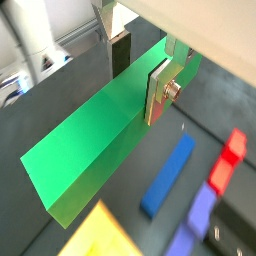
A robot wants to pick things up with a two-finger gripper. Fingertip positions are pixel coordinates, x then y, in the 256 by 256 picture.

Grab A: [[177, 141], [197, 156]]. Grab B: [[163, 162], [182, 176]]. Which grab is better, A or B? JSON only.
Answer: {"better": "B", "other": "off_balance"}

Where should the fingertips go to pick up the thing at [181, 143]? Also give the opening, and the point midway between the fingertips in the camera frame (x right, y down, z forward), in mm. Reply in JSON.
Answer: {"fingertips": [[159, 166], [178, 184]], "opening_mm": 58, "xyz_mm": [115, 92, 412]}

